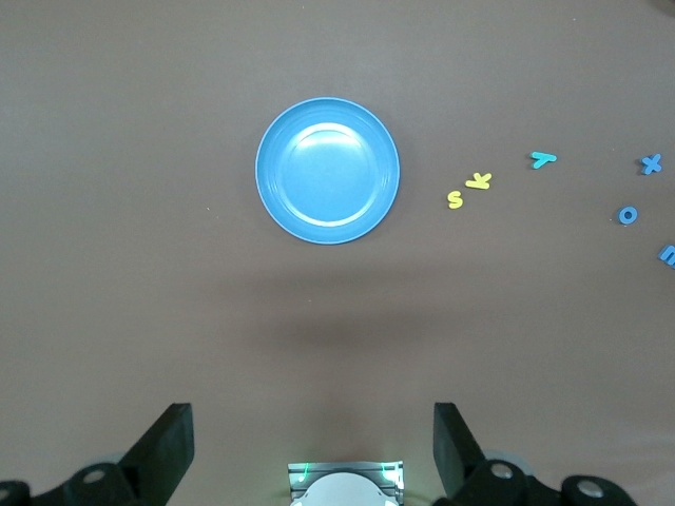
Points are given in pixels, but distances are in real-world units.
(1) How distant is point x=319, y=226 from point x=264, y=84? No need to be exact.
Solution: roughly 0.21 m
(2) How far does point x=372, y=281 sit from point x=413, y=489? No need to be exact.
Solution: roughly 0.38 m
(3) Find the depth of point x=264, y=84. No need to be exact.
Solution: roughly 0.56 m
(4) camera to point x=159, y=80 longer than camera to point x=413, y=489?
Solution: no
